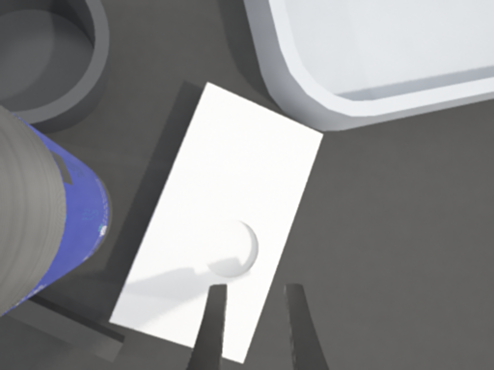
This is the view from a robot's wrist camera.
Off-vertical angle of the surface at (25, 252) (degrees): 21
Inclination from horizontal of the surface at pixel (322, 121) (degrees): 90
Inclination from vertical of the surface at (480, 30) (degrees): 90
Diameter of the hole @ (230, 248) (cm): 2.5
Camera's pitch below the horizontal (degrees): 76
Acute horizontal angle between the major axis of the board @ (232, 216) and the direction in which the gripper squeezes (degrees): 68
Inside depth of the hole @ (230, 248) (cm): 0.5
